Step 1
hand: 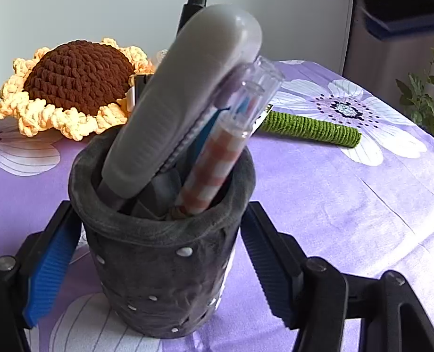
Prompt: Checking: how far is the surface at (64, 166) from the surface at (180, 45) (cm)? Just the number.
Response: 22.3

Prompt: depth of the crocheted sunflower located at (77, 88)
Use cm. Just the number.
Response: 24.7

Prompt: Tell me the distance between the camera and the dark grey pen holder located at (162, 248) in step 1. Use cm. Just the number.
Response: 8.6

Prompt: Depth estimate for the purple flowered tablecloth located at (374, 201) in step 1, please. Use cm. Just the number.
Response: 23.8

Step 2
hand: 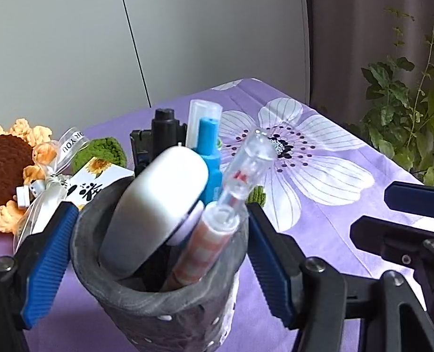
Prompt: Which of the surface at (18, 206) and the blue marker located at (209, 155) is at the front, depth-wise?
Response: blue marker located at (209, 155)

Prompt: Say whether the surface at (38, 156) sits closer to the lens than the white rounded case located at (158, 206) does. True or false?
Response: false

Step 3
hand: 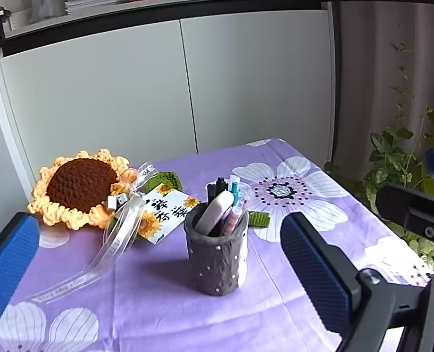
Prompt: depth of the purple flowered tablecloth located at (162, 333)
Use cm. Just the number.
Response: 28.4

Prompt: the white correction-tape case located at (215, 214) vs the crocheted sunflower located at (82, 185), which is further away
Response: crocheted sunflower

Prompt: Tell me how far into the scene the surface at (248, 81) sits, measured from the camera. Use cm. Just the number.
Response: 83.1

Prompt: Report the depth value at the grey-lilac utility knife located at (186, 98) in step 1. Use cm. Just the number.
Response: 6.8

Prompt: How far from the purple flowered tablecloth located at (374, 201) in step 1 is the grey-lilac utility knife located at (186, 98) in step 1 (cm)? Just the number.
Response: 23.3

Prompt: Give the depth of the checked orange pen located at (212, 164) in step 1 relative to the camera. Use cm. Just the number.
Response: 8.1

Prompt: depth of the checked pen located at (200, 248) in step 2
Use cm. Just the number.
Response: 7.8

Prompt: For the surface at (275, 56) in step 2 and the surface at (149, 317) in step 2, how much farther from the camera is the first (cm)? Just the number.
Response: 69.4

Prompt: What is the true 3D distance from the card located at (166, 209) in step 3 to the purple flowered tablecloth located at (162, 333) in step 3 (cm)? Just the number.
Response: 20.3

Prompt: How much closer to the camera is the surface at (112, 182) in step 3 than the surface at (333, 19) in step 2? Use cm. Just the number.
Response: 25.0

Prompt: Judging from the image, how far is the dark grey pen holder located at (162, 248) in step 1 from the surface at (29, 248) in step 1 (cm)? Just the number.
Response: 4.3

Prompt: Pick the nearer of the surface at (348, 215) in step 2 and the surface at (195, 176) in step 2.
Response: surface at (195, 176) in step 2

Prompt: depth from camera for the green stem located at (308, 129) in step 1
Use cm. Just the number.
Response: 29.4

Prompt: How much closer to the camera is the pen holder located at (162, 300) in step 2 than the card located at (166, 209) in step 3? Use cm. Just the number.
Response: 35.6

